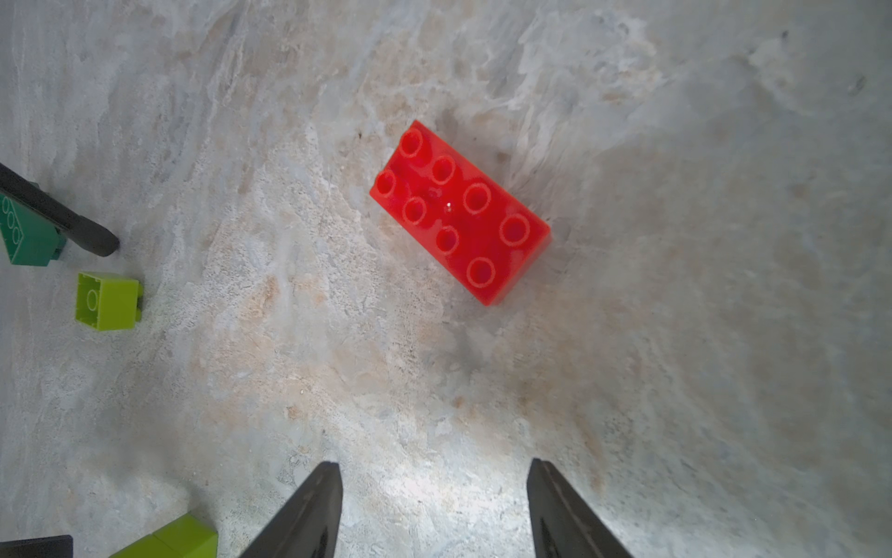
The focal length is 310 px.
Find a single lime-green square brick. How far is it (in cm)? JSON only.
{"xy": [108, 302], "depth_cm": 20.2}
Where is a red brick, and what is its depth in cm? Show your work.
Position in the image: (458, 213)
Edges: (388, 161), (525, 272)
Span in the image = sqrt((525 - 388)**2 + (272 - 161)**2) = 176 px
Real span ~ 6.4 cm
Depth = focal length * real span / span in the image = 310 * 6.4 / 176 = 11.3 cm
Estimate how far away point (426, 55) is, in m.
0.135
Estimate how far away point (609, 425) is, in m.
0.109
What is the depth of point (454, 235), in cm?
10.8
